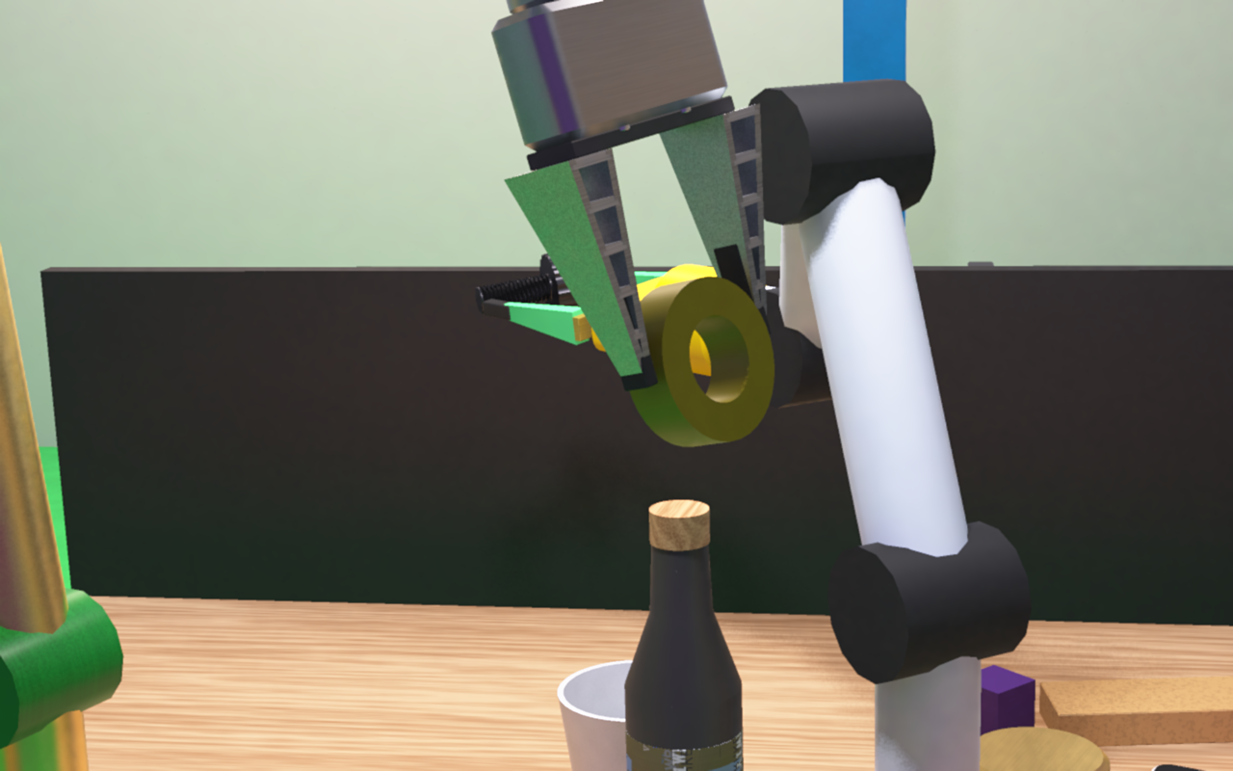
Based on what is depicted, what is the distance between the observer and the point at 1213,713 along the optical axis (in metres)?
1.251

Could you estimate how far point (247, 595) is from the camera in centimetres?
172.9

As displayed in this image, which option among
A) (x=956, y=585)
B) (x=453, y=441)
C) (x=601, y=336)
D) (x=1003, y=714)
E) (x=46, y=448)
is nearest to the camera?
(x=601, y=336)

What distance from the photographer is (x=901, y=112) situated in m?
1.041

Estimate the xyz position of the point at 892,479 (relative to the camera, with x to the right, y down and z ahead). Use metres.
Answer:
(0.142, 0.048, 1.020)

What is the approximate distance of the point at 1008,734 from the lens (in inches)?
46.93

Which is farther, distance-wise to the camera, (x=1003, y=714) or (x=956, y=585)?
(x=1003, y=714)

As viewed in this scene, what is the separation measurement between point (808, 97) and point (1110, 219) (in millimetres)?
3258

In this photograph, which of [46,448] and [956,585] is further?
[46,448]

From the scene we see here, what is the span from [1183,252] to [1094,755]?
3142 mm

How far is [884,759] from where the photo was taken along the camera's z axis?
3.438ft

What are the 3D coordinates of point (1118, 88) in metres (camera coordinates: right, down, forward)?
(1.030, -0.609, 4.079)

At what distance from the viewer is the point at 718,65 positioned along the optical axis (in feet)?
2.393

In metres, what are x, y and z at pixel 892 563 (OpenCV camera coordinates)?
(0.139, 0.090, 1.005)

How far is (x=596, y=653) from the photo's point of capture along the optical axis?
4.722 feet

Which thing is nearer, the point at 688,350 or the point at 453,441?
the point at 688,350

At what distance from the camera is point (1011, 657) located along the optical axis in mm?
1408

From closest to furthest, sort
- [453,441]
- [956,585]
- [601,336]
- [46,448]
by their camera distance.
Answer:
[601,336] < [956,585] < [453,441] < [46,448]

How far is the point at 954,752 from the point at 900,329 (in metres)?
0.221

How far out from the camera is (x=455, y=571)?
5.557 ft

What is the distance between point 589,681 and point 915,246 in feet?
10.468

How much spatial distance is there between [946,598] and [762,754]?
0.971 ft

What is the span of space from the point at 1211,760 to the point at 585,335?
47.7 cm
